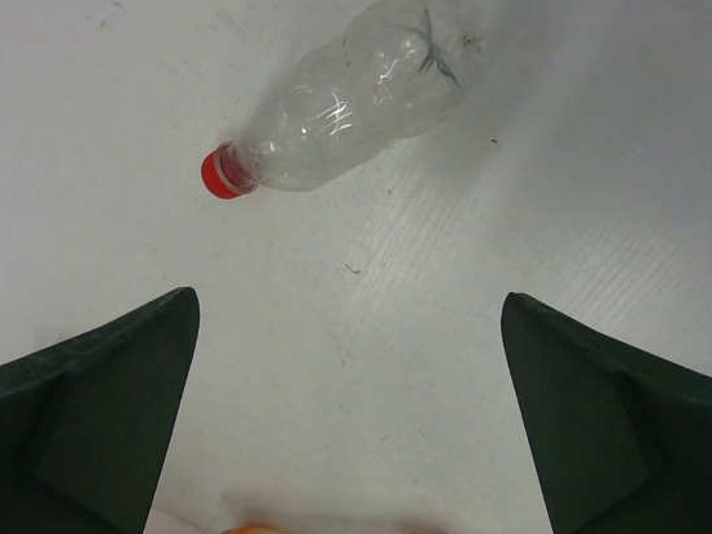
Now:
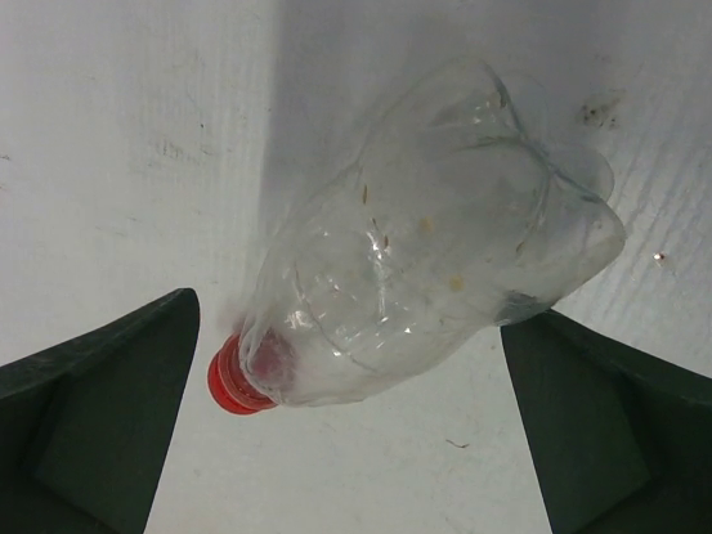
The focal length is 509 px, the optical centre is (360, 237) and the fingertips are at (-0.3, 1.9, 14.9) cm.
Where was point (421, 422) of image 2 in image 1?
[333, 247]
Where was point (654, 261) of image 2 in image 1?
[489, 143]
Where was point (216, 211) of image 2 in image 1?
[241, 66]
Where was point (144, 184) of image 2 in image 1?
[201, 39]
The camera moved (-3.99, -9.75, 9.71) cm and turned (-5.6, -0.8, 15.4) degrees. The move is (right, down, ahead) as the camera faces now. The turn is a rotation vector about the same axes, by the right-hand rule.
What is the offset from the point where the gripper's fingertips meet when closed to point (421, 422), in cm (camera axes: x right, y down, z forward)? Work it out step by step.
In image 1: (333, 247)
Lens distortion: small
Corrected for the turn = (333, 247) rotated by (5.6, 0.8, -15.4) degrees = (337, 204)
Disparity in y = 204 - 422 = -218 px
Pixels from centre = 204 - 237 = -33 px
Depth = (focal length * move down - pixels from centre * move ahead) / disparity = (509 * (-9.75) - (-33) * 9.71) / (-218) = (-4962.75 - (-320.43)) / (-218) = -4642.32 / (-218) = 21.3 cm
Right of the camera = (x - centre x) * depth / focal length = (421 - 360) * 21.3 / 509 = 2.6 cm
Down from the camera = (y - centre y) * depth / focal length = (422 - 237) * 21.3 / 509 = 7.7 cm
Offset = (right, down, depth) - fingertips = (2.6, 7.7, 21.3) - (-0.3, 1.9, 14.9) = (2.9, 5.8, 6.4) cm
Between the fingers? no
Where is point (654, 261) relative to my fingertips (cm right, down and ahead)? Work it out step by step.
In image 1: (489, 143)
Lens distortion: small
Corrected for the turn = (489, 143) rotated by (5.6, 0.8, -15.4) degrees = (463, 57)
Disparity in y = 57 - 261 = -204 px
Pixels from centre = 57 - 237 = -180 px
Depth = (focal length * move down - pixels from centre * move ahead) / disparity = (509 * (-9.75) - (-180) * 9.71) / (-204) = (-4962.75 - (-1747.8)) / (-204) = -3214.95 / (-204) = 15.8 cm
Right of the camera = (x - centre x) * depth / focal length = (654 - 360) * 15.8 / 509 = 9.1 cm
Down from the camera = (y - centre y) * depth / focal length = (261 - 237) * 15.8 / 509 = 0.7 cm
Offset = (right, down, depth) - fingertips = (9.1, 0.7, 15.8) - (-0.3, 1.9, 14.9) = (9.4, -1.2, 0.9) cm
Between the fingers? no
